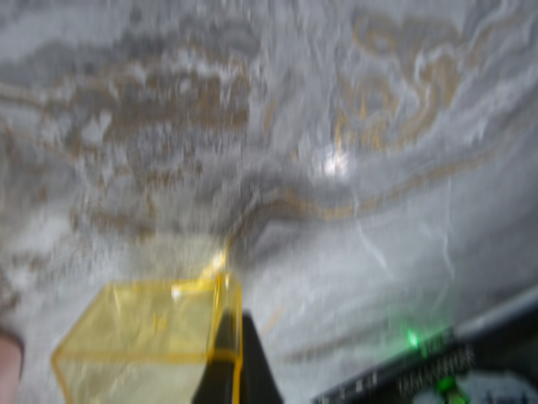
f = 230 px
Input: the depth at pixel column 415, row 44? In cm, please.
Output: 9.0 cm.
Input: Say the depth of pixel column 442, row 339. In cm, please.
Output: 14.5 cm.
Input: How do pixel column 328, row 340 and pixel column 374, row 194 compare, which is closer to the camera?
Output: Pixel column 374, row 194.
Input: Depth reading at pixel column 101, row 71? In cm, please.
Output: 7.9 cm.
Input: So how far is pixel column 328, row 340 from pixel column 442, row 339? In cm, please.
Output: 6.4 cm.
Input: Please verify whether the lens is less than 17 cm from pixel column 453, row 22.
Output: Yes.
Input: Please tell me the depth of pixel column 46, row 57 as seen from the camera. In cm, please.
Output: 7.5 cm.
